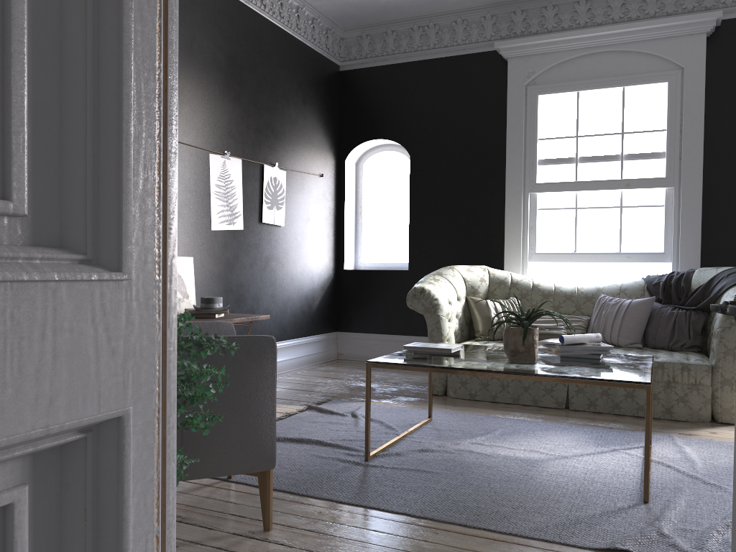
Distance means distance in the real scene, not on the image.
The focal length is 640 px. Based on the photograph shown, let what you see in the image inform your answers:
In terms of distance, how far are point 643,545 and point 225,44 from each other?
16.6 ft

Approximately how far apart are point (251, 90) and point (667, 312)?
421 centimetres

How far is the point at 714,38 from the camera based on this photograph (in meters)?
6.00

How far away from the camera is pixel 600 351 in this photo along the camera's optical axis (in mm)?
3699

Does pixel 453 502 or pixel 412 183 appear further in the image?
pixel 412 183

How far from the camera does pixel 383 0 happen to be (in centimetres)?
669

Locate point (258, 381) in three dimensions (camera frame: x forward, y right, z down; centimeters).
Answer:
(251, -43, 36)

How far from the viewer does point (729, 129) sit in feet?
19.6

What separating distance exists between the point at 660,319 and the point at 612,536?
318 centimetres

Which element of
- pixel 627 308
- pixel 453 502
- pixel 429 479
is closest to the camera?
pixel 453 502

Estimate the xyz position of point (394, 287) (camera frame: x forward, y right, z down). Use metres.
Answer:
(7.40, 0.31, -0.02)

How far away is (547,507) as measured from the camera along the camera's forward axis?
287 cm

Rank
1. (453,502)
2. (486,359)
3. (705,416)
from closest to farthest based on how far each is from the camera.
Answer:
(453,502), (486,359), (705,416)

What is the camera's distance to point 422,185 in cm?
724

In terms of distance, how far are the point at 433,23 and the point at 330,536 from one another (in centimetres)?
605

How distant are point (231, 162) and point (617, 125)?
3772 millimetres

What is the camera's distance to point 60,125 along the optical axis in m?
0.73

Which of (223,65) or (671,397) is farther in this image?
(223,65)

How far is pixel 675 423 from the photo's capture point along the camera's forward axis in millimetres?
4562

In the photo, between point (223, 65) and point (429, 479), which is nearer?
point (429, 479)

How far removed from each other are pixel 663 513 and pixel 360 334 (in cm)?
502

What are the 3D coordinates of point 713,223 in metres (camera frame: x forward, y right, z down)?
(6.04, 3.27, -0.62)

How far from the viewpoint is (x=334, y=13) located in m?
7.04
